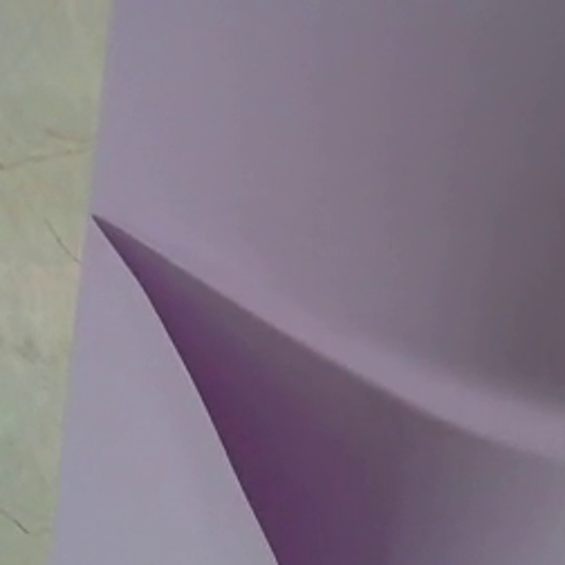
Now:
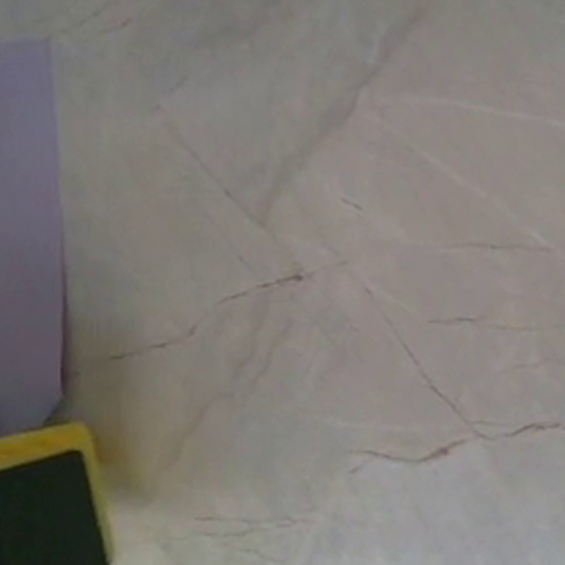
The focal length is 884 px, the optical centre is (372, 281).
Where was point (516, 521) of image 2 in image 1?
out of view
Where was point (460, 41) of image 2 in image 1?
out of view
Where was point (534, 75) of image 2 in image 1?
out of view
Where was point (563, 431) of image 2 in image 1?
out of view
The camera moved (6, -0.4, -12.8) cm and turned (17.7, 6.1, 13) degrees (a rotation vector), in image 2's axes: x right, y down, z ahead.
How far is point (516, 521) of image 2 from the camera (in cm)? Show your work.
Match in image 1: out of view, so can't triangulate
Depth ≈ 20.0 cm
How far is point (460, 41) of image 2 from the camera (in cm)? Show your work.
Match in image 1: out of view, so can't triangulate
Depth ≈ 19.1 cm
